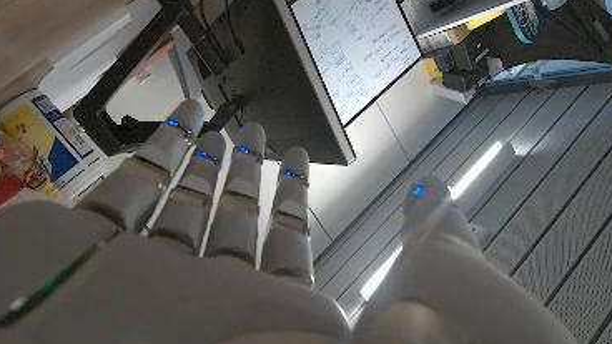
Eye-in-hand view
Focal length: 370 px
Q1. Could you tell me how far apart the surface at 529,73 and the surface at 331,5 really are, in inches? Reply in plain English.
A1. The 3D distance between the surface at 529,73 and the surface at 331,5 comes to 65.5 in.

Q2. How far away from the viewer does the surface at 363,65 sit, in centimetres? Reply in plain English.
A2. The range from the camera to the surface at 363,65 is 242.8 cm.

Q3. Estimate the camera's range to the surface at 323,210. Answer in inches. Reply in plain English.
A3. From the lens, the surface at 323,210 is about 106.9 in away.

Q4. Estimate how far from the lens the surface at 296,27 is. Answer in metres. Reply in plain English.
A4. The estimated depth of the surface at 296,27 from the camera is 0.674 m.

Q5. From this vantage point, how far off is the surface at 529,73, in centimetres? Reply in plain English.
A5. From where the picture was taken, the surface at 529,73 is about 282.9 cm away.

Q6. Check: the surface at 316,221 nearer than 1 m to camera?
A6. No.

